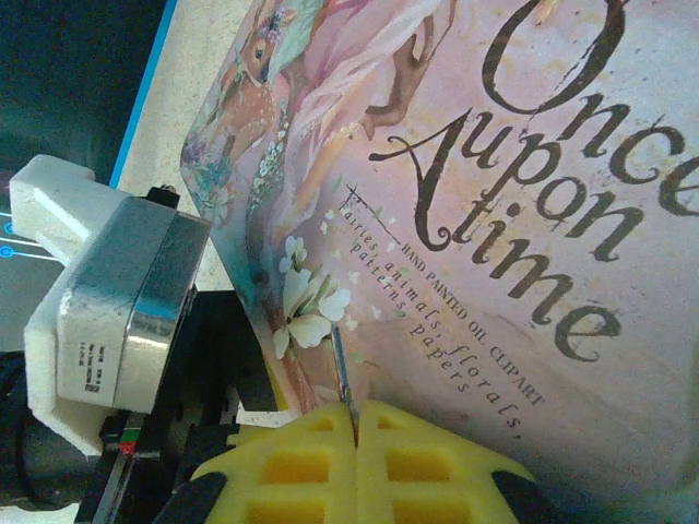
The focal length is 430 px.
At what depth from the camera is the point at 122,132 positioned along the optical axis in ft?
1.998

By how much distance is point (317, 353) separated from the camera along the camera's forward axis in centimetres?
11.8

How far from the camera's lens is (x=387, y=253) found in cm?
10.6

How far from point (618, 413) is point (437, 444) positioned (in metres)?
0.029

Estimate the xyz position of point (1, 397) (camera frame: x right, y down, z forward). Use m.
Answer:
(-0.123, 0.046, 0.149)

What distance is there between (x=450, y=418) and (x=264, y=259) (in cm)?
8.2

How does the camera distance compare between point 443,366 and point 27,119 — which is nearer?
point 443,366

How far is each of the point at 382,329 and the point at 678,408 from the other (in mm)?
58

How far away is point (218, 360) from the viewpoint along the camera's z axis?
6.57 inches

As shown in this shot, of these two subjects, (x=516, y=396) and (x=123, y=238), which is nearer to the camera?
(x=516, y=396)

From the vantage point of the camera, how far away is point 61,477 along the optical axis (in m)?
0.140

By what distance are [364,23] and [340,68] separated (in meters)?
0.014

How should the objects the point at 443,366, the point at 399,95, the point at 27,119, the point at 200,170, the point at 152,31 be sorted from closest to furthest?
the point at 443,366 → the point at 399,95 → the point at 200,170 → the point at 27,119 → the point at 152,31

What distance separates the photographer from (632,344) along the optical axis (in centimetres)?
6.7

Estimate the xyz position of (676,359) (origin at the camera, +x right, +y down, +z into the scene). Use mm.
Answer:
(48, 14, 63)

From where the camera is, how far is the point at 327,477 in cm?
6.8

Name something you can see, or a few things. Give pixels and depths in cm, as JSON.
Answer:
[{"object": "pink picture tin", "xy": [524, 218], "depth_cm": 8.3}, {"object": "key", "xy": [342, 366], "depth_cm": 11.1}]

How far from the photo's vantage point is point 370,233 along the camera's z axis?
111 mm
